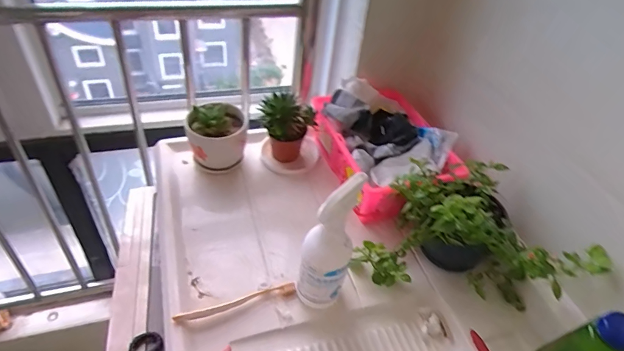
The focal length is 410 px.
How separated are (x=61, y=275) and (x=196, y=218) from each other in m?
0.618

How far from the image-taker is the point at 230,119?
0.814m

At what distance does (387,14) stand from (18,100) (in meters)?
0.819

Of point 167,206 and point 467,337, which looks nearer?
point 467,337

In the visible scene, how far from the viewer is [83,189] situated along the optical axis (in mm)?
1081

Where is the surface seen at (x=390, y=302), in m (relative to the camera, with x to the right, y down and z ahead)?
(0.128, 0.207, 0.670)

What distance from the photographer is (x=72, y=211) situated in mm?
1210

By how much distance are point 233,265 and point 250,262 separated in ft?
0.095

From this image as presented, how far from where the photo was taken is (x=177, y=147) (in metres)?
0.871

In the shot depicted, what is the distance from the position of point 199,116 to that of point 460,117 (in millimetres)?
599

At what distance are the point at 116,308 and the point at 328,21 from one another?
28.45 inches

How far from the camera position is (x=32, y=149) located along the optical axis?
956 mm

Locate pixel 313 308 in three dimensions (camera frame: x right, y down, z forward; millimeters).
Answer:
(2, 209, 644)

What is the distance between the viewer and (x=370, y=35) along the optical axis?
0.862 metres

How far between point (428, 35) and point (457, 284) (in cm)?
51.4

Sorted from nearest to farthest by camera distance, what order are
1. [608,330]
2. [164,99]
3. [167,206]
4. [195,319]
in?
[608,330], [195,319], [167,206], [164,99]

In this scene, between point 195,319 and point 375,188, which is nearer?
point 195,319

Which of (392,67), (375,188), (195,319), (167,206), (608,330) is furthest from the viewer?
(392,67)

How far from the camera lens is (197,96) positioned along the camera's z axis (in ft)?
3.306

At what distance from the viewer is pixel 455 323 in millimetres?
654

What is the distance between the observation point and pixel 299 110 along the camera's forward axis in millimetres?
833

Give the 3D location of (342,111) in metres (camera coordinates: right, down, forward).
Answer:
(0.061, -0.128, 0.824)

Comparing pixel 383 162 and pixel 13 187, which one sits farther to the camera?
pixel 13 187
